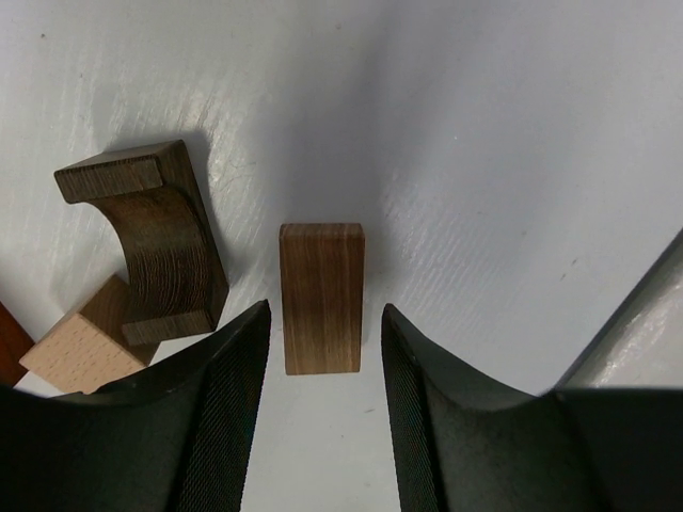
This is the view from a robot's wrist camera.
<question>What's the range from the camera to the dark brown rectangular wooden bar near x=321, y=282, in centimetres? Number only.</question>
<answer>14.2</answer>
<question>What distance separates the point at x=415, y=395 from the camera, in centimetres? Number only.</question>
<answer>7.9</answer>
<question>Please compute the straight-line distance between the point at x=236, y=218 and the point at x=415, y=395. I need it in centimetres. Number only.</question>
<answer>9.8</answer>
